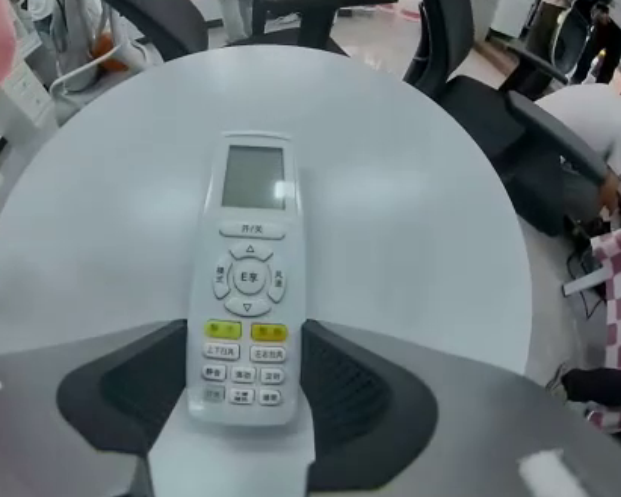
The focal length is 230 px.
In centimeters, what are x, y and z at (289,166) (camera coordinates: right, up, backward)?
(-1.0, 4.1, -11.1)

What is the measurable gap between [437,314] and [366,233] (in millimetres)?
65

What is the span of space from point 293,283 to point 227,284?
1.14 inches

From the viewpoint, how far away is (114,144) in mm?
151

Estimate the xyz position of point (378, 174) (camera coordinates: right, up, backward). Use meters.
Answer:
(0.051, 0.052, -0.163)

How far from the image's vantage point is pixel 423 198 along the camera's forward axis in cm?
16.0

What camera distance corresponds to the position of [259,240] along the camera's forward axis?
0.326 ft

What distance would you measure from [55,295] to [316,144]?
235 mm

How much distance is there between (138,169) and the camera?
0.145 m

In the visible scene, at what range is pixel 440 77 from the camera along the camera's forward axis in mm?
418

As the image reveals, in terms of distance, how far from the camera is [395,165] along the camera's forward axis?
0.551ft

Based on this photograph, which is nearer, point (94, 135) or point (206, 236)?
point (206, 236)

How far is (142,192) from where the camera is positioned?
0.138 metres

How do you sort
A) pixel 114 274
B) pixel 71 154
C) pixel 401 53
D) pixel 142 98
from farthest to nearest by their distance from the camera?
pixel 401 53 → pixel 142 98 → pixel 71 154 → pixel 114 274

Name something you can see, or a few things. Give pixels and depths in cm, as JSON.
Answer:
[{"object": "white remote control", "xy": [245, 281], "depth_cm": 9.6}]

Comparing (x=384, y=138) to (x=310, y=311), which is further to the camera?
(x=384, y=138)

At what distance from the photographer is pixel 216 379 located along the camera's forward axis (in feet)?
0.279

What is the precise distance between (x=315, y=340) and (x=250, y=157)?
0.089m
